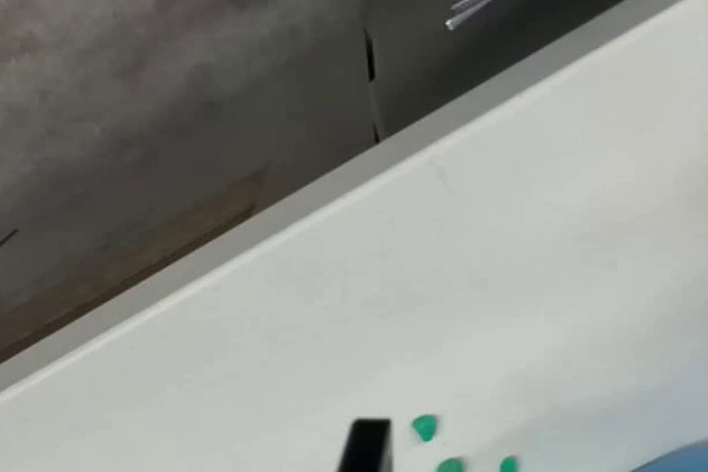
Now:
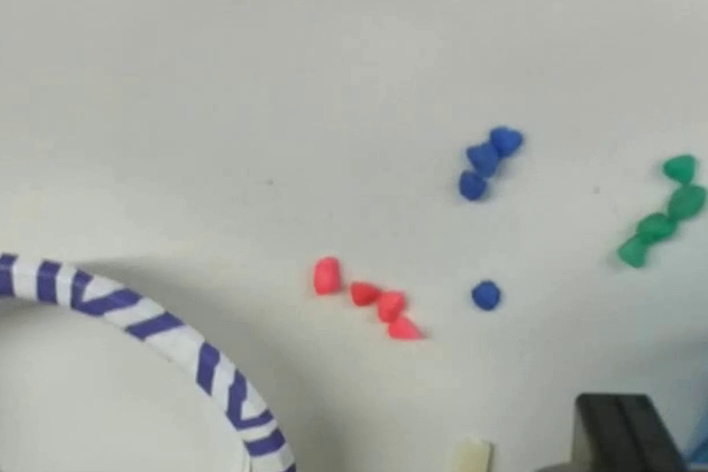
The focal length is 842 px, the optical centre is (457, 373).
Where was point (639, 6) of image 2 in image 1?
[346, 368]
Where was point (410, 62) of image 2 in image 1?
[203, 461]
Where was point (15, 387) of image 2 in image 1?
out of view
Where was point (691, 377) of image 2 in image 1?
out of view
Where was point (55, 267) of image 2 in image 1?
out of view
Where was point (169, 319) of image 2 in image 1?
out of view
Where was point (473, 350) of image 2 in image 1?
out of view
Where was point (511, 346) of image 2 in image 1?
out of view
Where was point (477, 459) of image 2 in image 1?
out of view
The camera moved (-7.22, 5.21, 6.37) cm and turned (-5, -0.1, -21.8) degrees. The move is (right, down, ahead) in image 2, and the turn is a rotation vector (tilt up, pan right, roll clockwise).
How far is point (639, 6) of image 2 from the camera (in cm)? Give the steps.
Same point in image 1: (346, 368)
Lens distortion: small
Corrected for the turn = (346, 368) rotated by (5, 0.1, 21.8) degrees = (370, 255)
Shift in x = 370 - 639 = -269 px
Pixels from centre = 370 - 457 = -87 px
Depth = (focal length · move right - pixels from centre · move ahead) / shift = (842 · (-7.22) - (-87) · 6.37) / (-269) = (-6079.24 - (-554.19)) / (-269) = -5525.05 / (-269) = 20.5 cm
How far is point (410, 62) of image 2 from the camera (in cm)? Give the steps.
Same point in image 1: (203, 461)
Lens distortion: small
Corrected for the turn = (203, 461) rotated by (5, 0.1, 21.8) degrees = (204, 289)
Shift in y = 289 - 62 = 227 px
Pixels from centre = 289 - 373 = -84 px
Depth = (focal length · move down - pixels from centre · move ahead) / shift = (842 · 5.21 - (-84) · 6.37) / 227 = (4386.82 - (-535.08)) / 227 = 4921.9 / 227 = 21.7 cm
